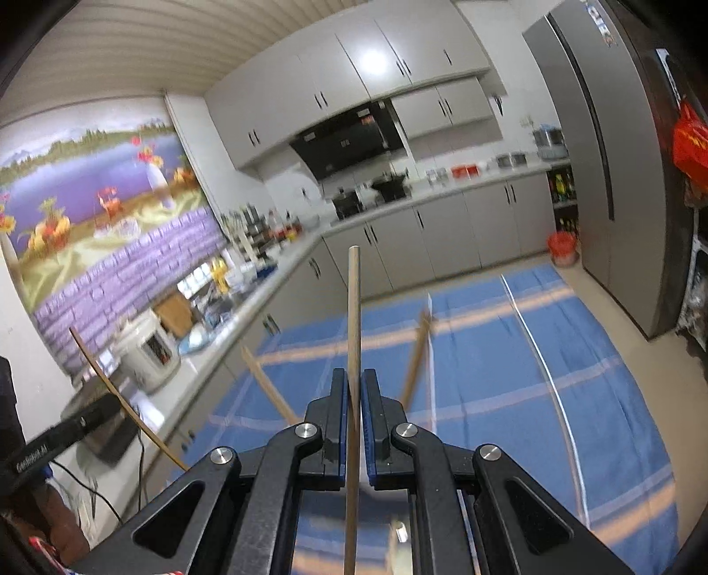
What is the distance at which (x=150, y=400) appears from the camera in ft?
2.704

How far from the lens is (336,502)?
29.0 centimetres

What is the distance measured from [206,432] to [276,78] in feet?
8.315

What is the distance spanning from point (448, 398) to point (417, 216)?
1849 millimetres

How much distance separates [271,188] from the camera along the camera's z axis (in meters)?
2.598

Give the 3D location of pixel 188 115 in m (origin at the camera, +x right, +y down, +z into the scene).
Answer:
(-1.389, -1.645, 1.604)

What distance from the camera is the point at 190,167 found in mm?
1618

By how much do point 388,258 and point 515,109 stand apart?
6.493ft

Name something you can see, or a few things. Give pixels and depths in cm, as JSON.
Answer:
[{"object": "rice cooker", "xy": [146, 354], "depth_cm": 82.7}]

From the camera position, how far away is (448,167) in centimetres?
216.7

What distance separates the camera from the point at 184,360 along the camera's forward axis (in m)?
1.036

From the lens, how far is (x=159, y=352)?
88.1cm

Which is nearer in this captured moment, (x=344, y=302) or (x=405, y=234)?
(x=405, y=234)

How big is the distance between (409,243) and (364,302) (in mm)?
701

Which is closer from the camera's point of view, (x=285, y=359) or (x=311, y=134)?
(x=285, y=359)

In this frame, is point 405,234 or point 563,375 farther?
point 405,234

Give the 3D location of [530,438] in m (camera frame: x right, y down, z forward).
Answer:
(0.224, 0.164, 0.252)

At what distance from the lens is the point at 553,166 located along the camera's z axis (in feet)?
4.883
